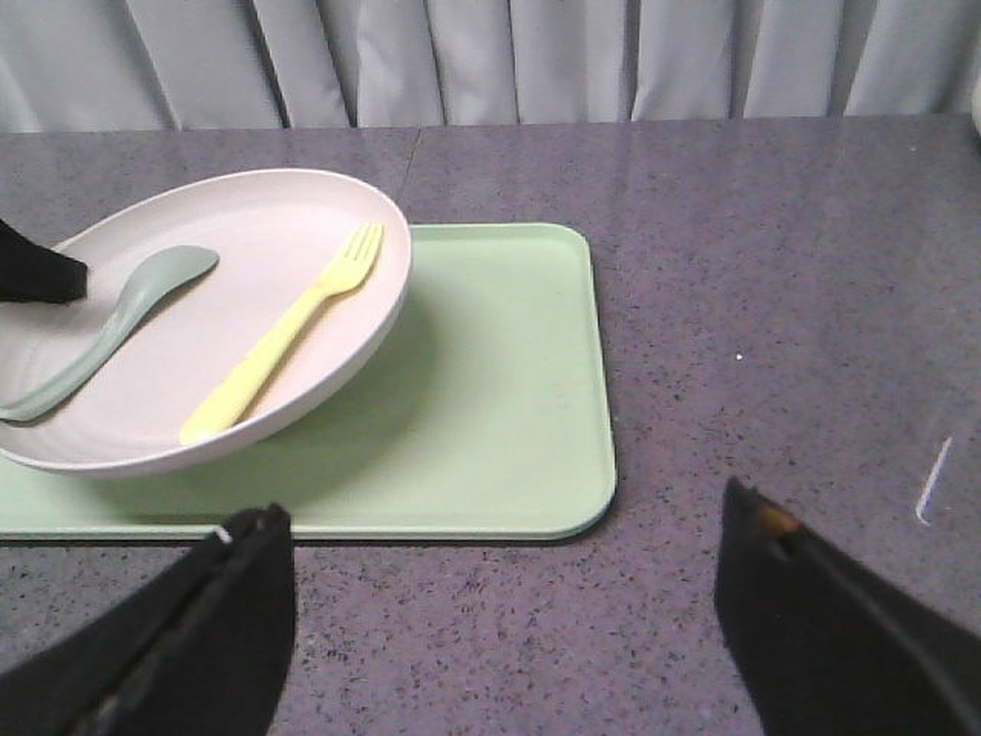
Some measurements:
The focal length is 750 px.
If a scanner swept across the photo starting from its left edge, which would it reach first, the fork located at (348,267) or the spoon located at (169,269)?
The spoon
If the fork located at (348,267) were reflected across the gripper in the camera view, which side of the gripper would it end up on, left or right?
Right
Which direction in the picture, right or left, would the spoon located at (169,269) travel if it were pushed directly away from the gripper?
Left
